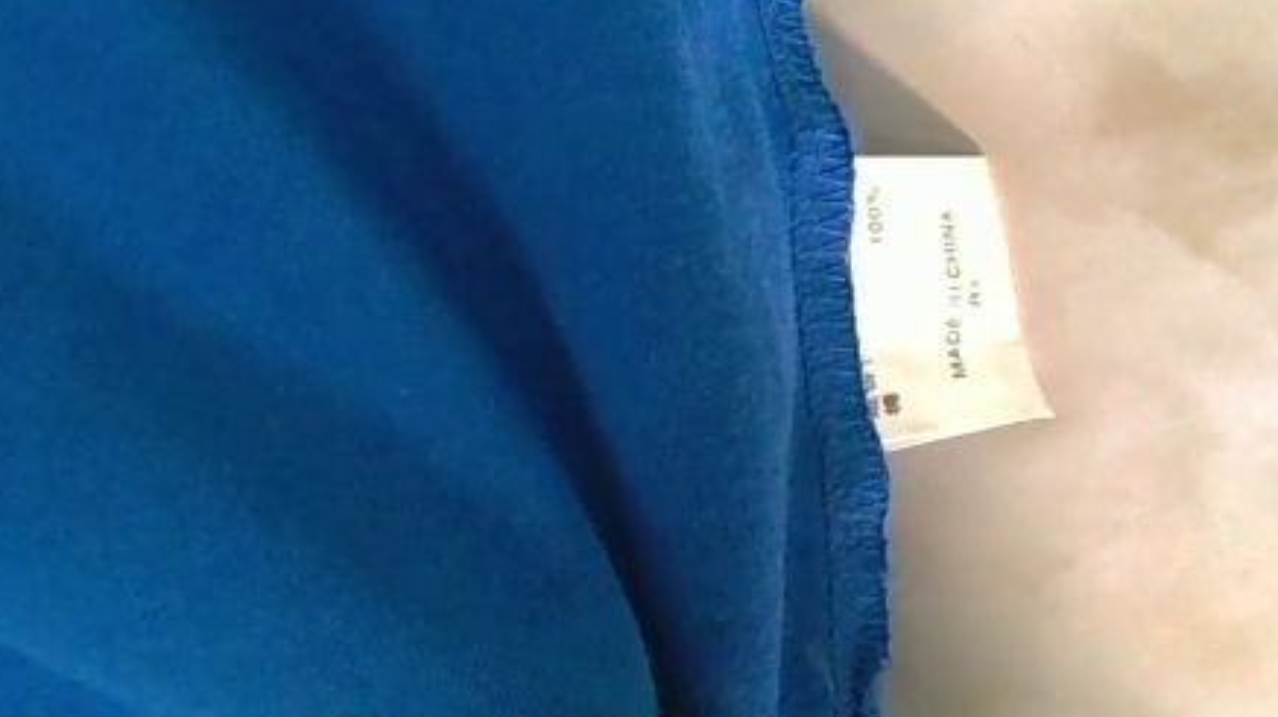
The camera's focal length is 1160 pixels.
<question>Which way does the white care label at pixel <951, 297> need to move, left or right, to be horizontally centred in the photo?</question>
<answer>left</answer>
<question>Is it left or right that the blue fabric at pixel <226, 165> needs to move in order to be horizontally centred in the image?</question>
<answer>right</answer>
<question>If you start at the blue fabric at pixel <226, 165> and move toward the white care label at pixel <951, 297> in the picture, do you go down or up?</question>
<answer>down</answer>
<question>Quick check: is the white care label at pixel <951, 297> less than 3 centimeters wide? Reply YES or NO.</question>
<answer>YES</answer>
